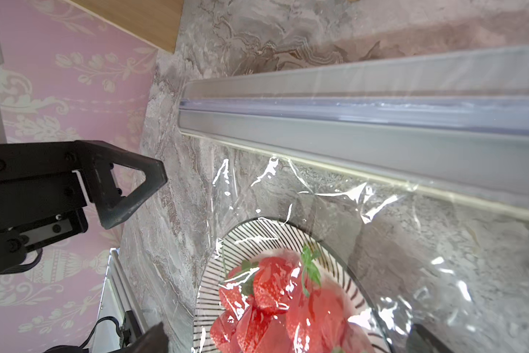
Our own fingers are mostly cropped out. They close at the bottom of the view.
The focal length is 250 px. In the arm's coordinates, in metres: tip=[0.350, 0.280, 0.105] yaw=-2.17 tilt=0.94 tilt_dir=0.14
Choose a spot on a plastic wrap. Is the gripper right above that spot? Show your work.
Plastic wrap: pixel (517, 289)
Where the gripper would land: (356, 311)
Offset right in the image ≈ 0.069 m
Offset up in the image ≈ 0.014 m
Image right, in the arm's axes = (cos(yaw), sin(yaw)) = (cos(-2.17), sin(-2.17)) = (-0.564, -0.826)
Image up, in the arm's axes = (-sin(yaw), cos(yaw)) = (0.826, -0.564)
Move = offset right × image right + offset up × image up = 0.069 × (-0.564, -0.826) + 0.014 × (0.826, -0.564) = (-0.027, -0.065) m
Goal = tip + move = (0.350, 0.280) + (-0.027, -0.065) = (0.323, 0.215) m
Distance to move = √((-0.027)² + (-0.065)²) = 0.070 m
Lined up (within 0.02 m)? 0.070 ≥ 0.02, so no
